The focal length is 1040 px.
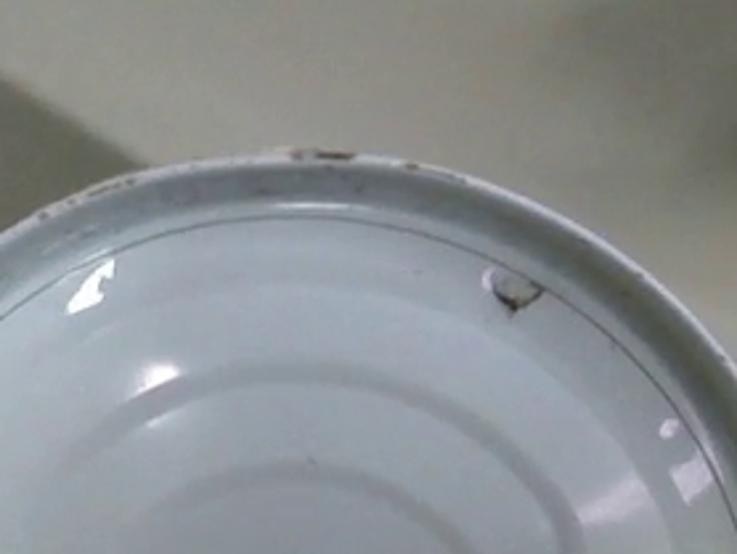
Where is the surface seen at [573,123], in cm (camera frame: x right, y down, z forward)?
(3.9, -3.0, 20.4)

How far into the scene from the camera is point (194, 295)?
7.2 centimetres

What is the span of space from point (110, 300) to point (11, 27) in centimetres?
13.0

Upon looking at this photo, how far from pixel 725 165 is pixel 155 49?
11.2cm

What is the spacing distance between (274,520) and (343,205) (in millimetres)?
23

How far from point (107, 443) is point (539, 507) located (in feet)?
0.100

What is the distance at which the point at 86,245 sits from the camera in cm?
7.2

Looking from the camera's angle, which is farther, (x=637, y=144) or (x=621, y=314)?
(x=637, y=144)

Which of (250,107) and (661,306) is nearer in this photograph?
(661,306)

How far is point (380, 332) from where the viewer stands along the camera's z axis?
0.073 m

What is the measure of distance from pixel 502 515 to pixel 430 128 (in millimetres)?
129

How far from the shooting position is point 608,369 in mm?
74

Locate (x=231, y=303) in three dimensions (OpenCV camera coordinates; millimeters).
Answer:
(-10, 2, 73)

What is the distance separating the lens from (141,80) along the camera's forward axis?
0.603 feet

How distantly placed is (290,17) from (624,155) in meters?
0.070

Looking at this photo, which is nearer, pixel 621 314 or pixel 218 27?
pixel 621 314

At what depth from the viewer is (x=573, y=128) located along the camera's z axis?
0.203 m

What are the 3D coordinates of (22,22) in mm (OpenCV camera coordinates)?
(-64, -47, 185)

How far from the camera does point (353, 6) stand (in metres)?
0.208

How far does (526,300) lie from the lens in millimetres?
74

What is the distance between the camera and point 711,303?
0.185 metres
